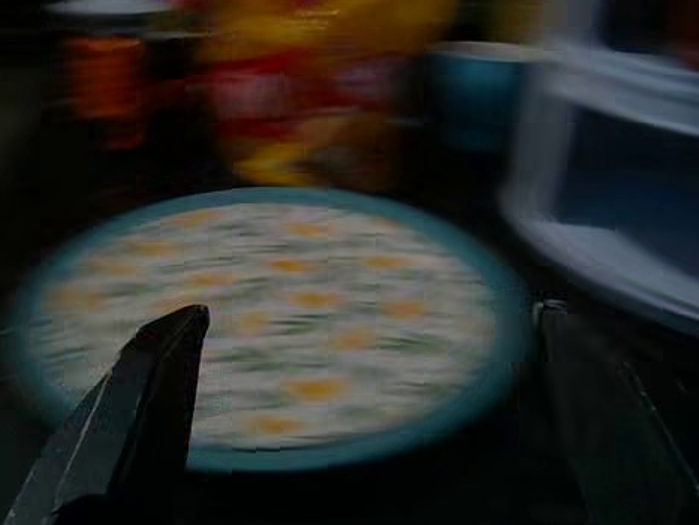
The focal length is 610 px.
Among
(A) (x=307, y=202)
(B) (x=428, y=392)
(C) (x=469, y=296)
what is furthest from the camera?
(A) (x=307, y=202)

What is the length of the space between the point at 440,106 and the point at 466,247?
20.6cm

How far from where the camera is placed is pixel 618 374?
3.30 inches

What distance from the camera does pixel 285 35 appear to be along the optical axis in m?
0.377

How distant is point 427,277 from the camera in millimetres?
296

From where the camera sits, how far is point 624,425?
0.264 ft

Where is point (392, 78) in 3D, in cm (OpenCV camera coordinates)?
(2.8, -12.1, 39.1)

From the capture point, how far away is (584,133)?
12.78 inches

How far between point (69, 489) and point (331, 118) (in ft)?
1.125

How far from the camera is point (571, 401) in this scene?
9.7 centimetres

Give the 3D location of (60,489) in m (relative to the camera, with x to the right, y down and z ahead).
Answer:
(-0.031, 0.025, 0.065)

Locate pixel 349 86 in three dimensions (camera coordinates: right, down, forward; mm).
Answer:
(0, -112, 378)

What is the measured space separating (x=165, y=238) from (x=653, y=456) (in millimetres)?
281

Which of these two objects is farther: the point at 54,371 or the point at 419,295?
the point at 419,295

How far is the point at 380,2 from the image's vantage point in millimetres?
366

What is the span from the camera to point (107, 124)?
1.482ft

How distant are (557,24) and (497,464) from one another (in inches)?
9.00

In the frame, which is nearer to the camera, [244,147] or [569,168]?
[569,168]

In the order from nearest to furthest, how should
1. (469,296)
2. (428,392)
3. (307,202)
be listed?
(428,392) < (469,296) < (307,202)

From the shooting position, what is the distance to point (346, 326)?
262 mm

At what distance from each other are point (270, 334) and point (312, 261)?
0.207ft

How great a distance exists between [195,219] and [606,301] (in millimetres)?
222
